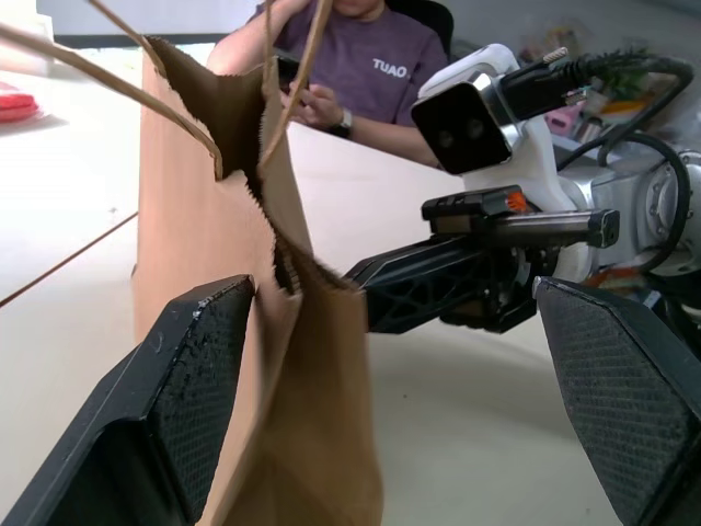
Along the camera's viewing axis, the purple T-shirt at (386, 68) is 0.95 meters out.
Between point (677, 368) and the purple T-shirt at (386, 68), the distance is 1.00 meters.
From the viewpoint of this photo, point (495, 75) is 0.18 meters away.
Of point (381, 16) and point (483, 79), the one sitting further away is point (381, 16).
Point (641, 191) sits 0.24 meters from the camera.
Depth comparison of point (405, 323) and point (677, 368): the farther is point (405, 323).
